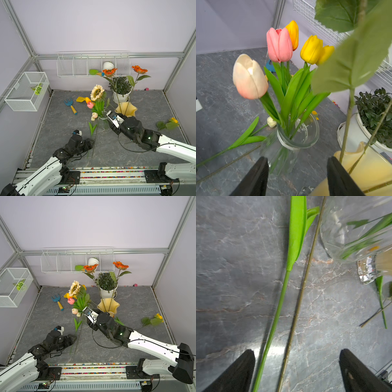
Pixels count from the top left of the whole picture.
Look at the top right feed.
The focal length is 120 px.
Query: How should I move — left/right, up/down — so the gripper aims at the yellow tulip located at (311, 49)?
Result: 2 centimeters to the right, 6 centimeters up
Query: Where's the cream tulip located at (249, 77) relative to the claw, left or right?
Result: Left
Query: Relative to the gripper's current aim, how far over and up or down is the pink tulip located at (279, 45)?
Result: 2 centimeters to the left, 7 centimeters up
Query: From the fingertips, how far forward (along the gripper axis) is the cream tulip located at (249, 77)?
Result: Approx. 5 centimeters
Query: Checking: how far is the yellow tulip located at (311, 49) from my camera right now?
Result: Approx. 21 centimeters
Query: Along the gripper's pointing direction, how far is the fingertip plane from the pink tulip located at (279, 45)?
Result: Approx. 11 centimeters
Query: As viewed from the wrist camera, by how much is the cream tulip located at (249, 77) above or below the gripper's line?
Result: 5 centimeters up
